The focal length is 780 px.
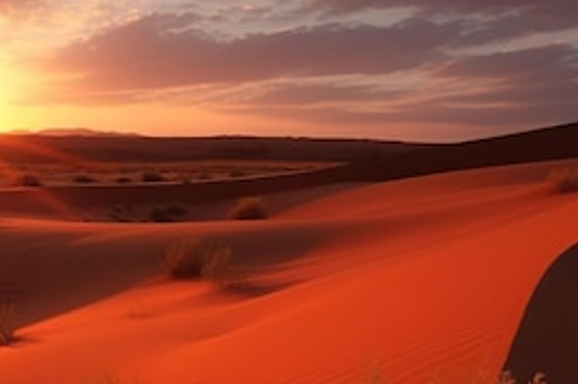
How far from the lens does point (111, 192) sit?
33.2 meters

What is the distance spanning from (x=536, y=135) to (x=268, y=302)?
3508 cm

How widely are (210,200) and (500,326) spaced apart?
28233mm

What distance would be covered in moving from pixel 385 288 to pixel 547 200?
11.4 metres

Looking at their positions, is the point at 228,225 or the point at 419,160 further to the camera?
the point at 419,160

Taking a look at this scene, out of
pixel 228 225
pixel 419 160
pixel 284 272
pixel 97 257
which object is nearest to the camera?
pixel 284 272

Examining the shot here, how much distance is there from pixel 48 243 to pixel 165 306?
22.3 feet

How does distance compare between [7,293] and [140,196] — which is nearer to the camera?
[7,293]

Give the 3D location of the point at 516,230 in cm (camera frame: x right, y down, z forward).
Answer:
(284, 54, 1072)

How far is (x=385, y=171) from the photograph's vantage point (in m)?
37.9

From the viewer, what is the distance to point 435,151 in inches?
1581

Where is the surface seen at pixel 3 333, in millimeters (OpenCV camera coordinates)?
(-3656, 1800, 9451)

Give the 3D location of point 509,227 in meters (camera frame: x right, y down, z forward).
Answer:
(2.97, 0.55, 11.57)

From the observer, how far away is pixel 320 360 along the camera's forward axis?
5.61 metres

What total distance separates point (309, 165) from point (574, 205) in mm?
57169

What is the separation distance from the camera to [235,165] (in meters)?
72.9

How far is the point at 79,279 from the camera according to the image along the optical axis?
49.3ft

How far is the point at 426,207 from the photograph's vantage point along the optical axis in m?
22.0

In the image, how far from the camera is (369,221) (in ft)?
64.0

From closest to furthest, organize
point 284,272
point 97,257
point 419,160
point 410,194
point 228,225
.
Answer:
point 284,272
point 97,257
point 228,225
point 410,194
point 419,160

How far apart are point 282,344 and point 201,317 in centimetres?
319

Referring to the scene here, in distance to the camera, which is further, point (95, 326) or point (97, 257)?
point (97, 257)

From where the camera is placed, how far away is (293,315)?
7.74 m
